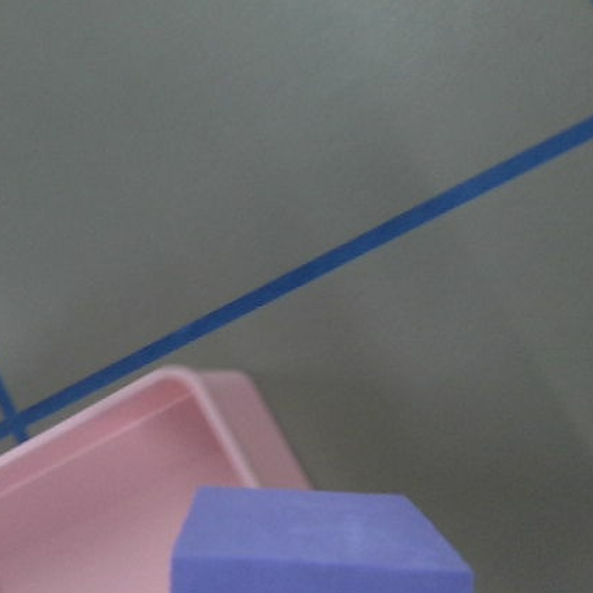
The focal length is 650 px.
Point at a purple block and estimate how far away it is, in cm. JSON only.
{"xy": [290, 578], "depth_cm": 11.6}
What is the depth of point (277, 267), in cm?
35.4
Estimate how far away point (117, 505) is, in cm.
38.0
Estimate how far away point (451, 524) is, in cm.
33.7
